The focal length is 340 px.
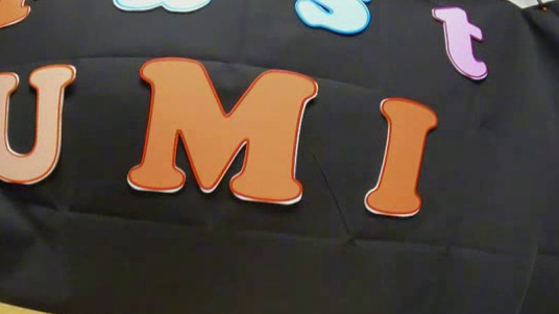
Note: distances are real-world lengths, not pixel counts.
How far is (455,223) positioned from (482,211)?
95mm

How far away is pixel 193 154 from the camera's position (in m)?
0.615

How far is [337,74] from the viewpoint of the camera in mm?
668

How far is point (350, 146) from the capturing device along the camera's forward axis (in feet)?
2.193

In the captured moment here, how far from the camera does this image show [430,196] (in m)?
0.694

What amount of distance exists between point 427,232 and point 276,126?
423 mm

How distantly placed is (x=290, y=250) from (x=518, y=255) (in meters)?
0.669

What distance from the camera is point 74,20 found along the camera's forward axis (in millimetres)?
585

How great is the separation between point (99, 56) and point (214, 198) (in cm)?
41.4

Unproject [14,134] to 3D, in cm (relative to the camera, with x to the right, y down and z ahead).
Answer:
(-55.5, -9.4, 55.3)

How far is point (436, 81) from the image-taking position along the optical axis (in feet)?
2.321

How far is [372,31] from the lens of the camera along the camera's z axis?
688 mm

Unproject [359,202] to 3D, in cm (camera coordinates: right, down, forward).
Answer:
(16.5, 10.1, 66.9)

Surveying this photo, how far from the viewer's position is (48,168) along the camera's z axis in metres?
0.556

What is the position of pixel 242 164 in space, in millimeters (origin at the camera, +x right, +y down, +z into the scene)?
(-69, 15, 632)

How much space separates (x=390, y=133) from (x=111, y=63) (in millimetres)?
590

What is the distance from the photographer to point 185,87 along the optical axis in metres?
0.615

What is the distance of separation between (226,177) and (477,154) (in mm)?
593
